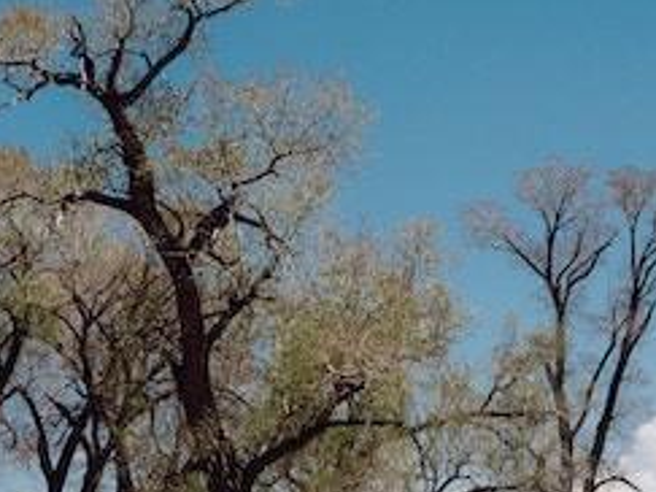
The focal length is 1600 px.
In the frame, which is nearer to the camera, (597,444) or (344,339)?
(344,339)

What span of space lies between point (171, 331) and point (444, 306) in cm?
781

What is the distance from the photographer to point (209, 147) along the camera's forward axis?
3217cm

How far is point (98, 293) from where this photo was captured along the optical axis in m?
38.5

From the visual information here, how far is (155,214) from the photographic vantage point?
1272 inches

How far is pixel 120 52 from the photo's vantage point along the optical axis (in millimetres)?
32220

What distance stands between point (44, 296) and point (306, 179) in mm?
9836

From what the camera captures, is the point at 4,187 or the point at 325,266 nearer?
the point at 325,266

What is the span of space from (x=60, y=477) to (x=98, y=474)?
39.6 inches

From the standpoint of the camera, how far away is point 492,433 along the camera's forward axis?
33607 millimetres

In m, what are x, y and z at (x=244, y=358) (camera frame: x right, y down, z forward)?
(-1.89, 2.53, 36.09)

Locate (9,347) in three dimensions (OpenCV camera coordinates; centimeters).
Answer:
(-864, 273, 4297)

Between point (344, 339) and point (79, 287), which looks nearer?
point (344, 339)

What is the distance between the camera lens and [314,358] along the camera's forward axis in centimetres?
3235

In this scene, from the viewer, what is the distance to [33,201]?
110 ft

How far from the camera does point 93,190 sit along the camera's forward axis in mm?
32390

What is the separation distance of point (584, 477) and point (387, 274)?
10.0 metres

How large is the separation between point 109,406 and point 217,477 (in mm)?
7769

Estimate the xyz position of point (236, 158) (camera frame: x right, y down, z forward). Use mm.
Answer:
(-1836, -1746, 32112)

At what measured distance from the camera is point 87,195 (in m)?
32.1

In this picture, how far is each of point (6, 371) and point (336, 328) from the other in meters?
13.7
